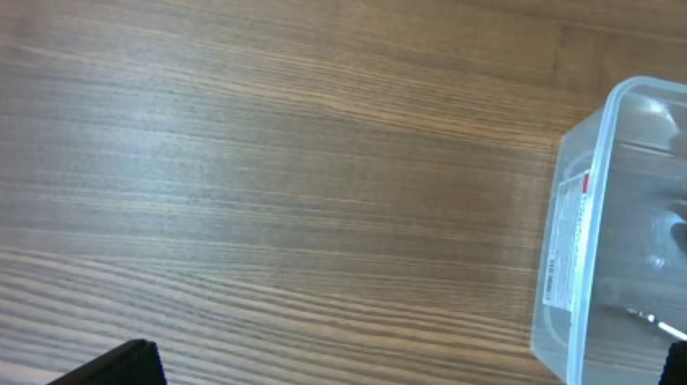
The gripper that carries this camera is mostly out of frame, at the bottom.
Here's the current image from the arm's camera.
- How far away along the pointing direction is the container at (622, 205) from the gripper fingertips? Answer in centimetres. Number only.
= 26.3
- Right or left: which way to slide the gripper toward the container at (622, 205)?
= right
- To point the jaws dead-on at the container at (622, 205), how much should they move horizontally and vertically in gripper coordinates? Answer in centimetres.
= 14.8 to the right, 11.1 down
